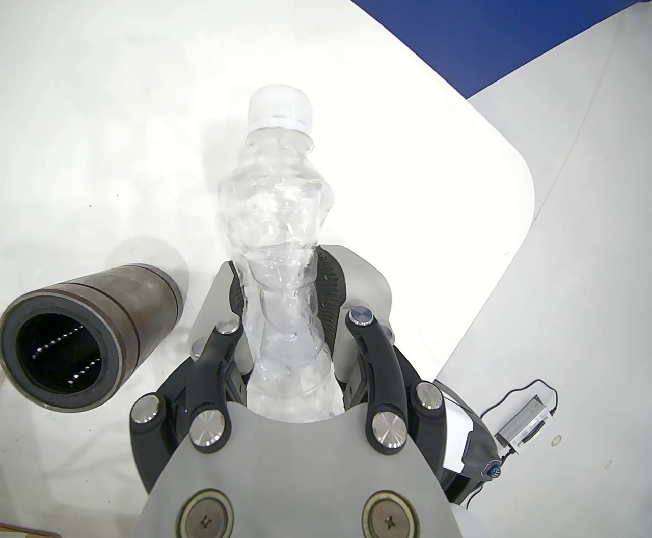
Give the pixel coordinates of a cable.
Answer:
[521,389]

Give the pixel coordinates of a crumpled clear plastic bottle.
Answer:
(276, 204)

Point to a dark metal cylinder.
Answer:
[86,336]

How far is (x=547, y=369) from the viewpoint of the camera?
1009mm

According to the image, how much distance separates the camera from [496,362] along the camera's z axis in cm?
97.6

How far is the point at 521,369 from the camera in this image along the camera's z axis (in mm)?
993

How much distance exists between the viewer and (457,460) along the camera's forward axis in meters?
0.587

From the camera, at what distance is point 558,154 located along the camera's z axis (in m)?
0.886

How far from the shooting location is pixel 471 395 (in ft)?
3.215

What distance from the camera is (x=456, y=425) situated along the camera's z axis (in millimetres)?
592
